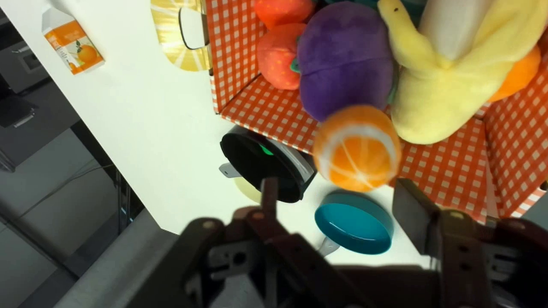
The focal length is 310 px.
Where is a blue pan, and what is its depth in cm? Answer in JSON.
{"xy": [355, 226], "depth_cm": 47.9}
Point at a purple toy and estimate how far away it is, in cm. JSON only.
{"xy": [346, 55], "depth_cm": 19.3}
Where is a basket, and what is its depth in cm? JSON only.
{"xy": [274, 115], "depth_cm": 30.9}
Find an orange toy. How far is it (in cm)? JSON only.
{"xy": [357, 147], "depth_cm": 16.8}
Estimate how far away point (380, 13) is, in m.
0.192
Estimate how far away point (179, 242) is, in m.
0.105
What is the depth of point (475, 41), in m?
0.167
